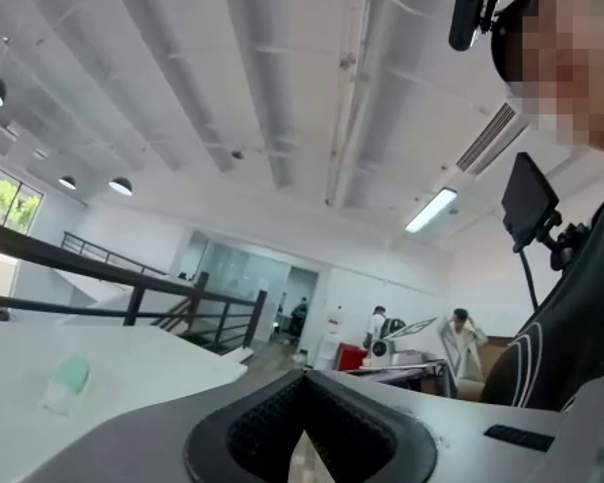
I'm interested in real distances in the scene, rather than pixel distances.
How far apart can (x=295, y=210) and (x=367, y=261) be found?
210.3 cm

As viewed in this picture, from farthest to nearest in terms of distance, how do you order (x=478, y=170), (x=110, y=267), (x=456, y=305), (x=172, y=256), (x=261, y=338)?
1. (x=261, y=338)
2. (x=172, y=256)
3. (x=456, y=305)
4. (x=478, y=170)
5. (x=110, y=267)

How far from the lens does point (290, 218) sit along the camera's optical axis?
495.8cm

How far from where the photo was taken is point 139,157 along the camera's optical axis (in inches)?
202.78

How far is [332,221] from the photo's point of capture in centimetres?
489.0

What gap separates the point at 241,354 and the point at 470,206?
16.427ft

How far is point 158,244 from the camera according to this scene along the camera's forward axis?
491.7cm

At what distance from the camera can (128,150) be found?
4758mm

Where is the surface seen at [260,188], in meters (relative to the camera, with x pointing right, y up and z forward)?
(-1.067, 1.393, 5.277)

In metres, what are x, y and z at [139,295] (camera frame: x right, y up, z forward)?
(-1.011, -0.310, 1.042)

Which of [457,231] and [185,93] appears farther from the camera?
[457,231]

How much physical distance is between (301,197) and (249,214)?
4.403 feet

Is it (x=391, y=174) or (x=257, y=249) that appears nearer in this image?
(x=391, y=174)

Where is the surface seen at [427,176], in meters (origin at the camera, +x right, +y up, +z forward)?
(2.103, 1.148, 3.150)

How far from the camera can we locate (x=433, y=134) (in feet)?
8.08

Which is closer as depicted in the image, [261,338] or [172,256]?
[172,256]

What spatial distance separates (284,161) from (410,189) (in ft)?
8.46

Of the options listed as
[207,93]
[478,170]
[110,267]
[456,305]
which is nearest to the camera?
[110,267]

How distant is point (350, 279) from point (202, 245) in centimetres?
512.4

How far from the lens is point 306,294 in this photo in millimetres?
7243

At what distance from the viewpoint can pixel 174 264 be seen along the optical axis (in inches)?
192.72

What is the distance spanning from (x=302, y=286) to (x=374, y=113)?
595.2cm

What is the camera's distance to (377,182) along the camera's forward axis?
385.6 centimetres
